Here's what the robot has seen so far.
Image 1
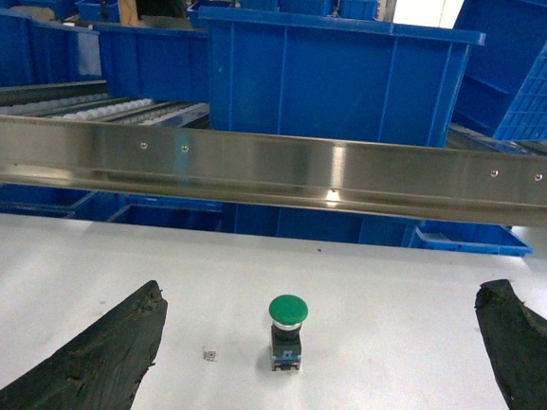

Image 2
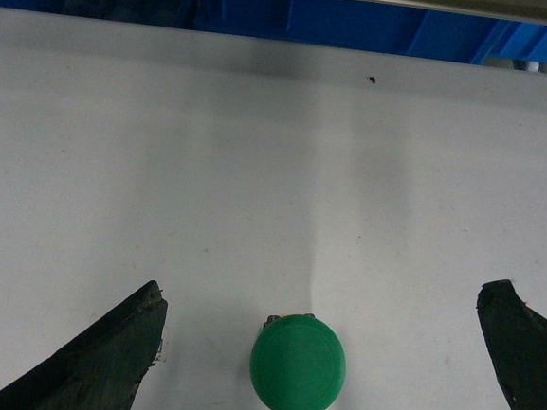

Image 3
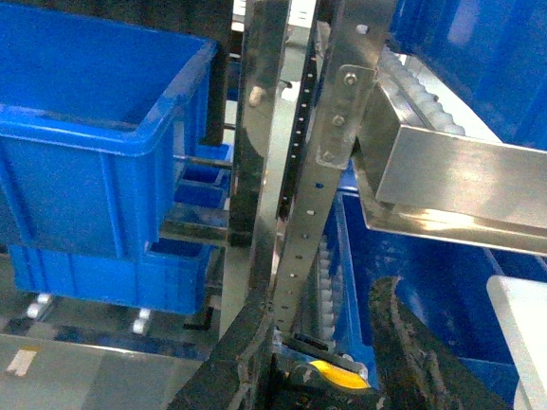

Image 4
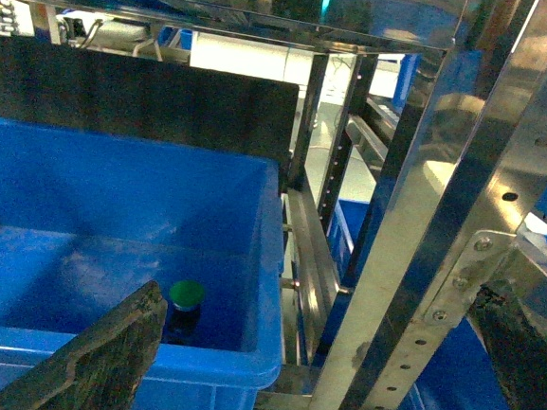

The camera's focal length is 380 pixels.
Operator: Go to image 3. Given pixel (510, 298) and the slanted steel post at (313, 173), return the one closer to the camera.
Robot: Pixel (510, 298).
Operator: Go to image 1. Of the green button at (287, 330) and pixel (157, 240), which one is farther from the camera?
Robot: Pixel (157, 240).
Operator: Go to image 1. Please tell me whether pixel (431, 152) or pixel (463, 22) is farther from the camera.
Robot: Pixel (463, 22).
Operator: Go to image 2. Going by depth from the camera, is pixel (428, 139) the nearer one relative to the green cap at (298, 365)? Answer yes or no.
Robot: No.
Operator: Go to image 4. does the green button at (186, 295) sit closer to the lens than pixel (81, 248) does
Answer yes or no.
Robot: Yes.
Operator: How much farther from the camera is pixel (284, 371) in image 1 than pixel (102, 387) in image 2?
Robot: 318 mm.
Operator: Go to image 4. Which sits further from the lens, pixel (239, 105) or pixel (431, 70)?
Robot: Pixel (239, 105).
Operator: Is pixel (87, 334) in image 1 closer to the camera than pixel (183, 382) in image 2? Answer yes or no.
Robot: Yes.
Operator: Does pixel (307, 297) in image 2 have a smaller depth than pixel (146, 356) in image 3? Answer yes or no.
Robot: Yes.
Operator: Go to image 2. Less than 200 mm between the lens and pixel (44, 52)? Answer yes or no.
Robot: No.
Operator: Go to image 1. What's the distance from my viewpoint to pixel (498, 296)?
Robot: Around 90 mm.
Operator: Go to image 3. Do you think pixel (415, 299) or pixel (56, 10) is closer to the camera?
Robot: Pixel (56, 10).
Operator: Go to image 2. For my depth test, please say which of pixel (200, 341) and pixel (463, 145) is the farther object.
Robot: Pixel (463, 145).
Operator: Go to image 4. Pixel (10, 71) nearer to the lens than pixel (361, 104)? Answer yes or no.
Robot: Yes.
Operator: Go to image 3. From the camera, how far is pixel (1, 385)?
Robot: Around 883 mm.
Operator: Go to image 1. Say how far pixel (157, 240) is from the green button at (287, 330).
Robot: Around 300 mm.
